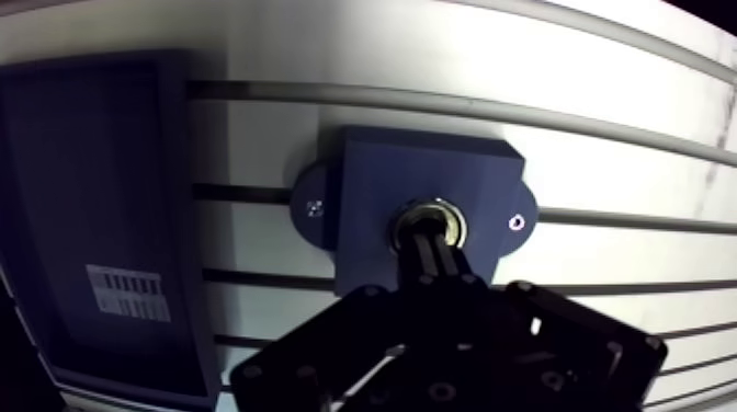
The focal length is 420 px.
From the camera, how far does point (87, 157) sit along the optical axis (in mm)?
177

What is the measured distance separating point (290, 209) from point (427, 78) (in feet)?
0.274

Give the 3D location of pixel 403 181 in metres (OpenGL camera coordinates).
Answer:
(0.020, 0.012, -0.170)

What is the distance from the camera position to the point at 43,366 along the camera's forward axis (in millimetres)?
262

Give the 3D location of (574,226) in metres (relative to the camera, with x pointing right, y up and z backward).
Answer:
(0.121, -0.009, -0.207)

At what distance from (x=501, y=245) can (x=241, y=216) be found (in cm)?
12.4

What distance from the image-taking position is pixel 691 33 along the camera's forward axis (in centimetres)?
15.4

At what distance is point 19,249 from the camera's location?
0.190m

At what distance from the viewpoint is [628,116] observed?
0.177m

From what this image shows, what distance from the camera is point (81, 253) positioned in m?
0.203

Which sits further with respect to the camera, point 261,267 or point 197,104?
point 261,267

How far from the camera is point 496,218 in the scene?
0.579ft

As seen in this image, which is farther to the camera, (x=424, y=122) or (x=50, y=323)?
(x=50, y=323)

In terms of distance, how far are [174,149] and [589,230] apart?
0.216m

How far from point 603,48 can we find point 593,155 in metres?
0.055

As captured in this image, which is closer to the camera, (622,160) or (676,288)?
(622,160)

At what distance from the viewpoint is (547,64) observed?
16.7 cm

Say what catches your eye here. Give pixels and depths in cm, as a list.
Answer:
- blue housing (373,186): 17.1 cm
- slotted table (614,144): 18.4 cm
- white label (129,295): 21.6 cm
- dark tray (100,197): 18.7 cm
- bearing (439,209): 17.2 cm
